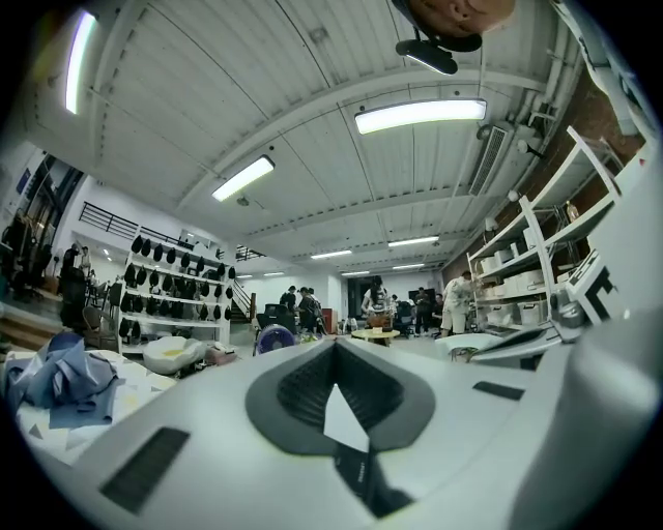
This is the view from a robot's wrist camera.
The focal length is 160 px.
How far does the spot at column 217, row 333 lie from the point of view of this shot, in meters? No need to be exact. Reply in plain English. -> Along the camera's viewing axis, the spot at column 217, row 333 is 2.82 m out.
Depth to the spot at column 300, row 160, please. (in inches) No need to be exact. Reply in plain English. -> In camera coordinates, the spot at column 300, row 160 has a depth of 78 in.
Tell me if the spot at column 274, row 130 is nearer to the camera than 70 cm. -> no
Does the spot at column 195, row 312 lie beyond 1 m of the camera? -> yes
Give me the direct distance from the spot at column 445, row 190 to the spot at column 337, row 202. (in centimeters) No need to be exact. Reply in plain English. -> Taking depth into account, the spot at column 445, row 190 and the spot at column 337, row 202 are 209 cm apart.
